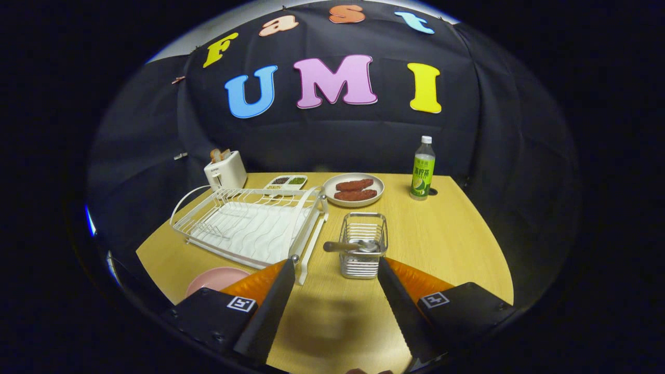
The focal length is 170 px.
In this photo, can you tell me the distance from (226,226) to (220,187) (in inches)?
9.14

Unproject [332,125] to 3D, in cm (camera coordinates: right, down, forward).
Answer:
(-1.7, -35.0, 70.3)

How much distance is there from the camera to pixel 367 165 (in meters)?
0.794

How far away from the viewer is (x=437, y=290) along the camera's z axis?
7.5 centimetres

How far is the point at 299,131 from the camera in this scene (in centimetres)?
73.3

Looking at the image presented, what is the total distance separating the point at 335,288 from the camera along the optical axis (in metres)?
0.256

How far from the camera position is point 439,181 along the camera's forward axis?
598 mm

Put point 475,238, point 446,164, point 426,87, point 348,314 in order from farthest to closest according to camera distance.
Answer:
point 446,164
point 426,87
point 475,238
point 348,314

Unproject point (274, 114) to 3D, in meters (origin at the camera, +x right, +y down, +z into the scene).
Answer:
(-0.298, -0.435, 0.691)

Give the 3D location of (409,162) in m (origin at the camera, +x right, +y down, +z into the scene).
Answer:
(0.355, -0.173, 0.761)

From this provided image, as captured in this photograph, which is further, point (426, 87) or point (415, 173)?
point (426, 87)

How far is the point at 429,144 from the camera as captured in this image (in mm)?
408

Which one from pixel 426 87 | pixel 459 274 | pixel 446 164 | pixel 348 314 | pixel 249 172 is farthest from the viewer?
pixel 249 172

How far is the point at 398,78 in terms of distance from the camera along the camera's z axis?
0.543 meters

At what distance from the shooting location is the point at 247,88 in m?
0.609

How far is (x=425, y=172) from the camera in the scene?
17.16 inches

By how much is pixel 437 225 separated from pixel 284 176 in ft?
2.085

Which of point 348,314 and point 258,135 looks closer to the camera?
point 348,314

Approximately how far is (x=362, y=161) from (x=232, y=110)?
2.510ft

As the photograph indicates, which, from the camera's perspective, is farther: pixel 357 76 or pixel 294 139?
pixel 294 139

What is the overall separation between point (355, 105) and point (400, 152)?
0.321 meters

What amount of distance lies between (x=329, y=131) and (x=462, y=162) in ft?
2.365

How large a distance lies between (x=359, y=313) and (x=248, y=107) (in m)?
0.984
